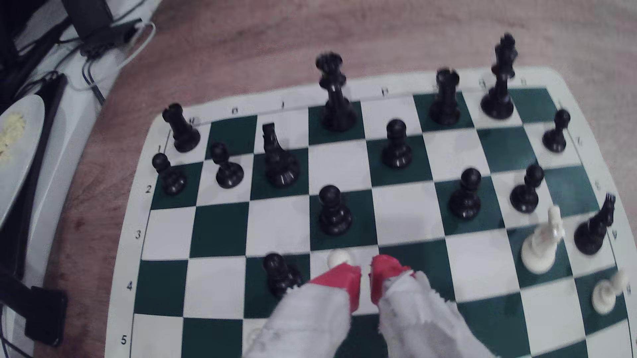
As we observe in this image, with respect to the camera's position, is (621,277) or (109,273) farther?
(109,273)

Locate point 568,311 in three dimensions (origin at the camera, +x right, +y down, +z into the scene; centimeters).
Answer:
(12.9, 6.9, 18.0)

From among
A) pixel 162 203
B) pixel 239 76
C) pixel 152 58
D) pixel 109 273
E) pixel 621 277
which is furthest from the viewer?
pixel 152 58

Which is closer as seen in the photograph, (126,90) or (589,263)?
(589,263)

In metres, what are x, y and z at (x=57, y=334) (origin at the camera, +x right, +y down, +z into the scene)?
(-0.191, 0.102, 0.197)

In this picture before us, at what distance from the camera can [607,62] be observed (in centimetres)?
28.8

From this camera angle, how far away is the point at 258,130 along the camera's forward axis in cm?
28.2

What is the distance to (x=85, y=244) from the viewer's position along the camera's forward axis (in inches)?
9.69

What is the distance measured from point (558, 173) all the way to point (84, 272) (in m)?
0.331

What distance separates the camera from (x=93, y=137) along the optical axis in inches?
12.34

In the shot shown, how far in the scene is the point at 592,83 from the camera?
27.3cm

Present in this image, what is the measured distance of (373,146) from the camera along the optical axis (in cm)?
26.0

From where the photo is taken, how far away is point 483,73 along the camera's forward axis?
288 millimetres

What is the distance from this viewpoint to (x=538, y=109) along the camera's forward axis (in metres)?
0.262

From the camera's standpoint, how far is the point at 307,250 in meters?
0.225

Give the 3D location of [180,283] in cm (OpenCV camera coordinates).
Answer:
(-9.1, 5.7, 22.1)

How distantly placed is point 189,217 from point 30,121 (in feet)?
0.925

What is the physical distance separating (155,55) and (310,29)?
0.550 feet

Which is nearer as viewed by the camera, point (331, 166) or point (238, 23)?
point (331, 166)

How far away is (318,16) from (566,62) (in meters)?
0.235

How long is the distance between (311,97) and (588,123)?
215 mm

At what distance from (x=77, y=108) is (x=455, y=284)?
402 mm

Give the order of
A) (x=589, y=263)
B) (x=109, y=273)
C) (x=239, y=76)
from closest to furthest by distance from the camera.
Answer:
(x=589, y=263)
(x=109, y=273)
(x=239, y=76)
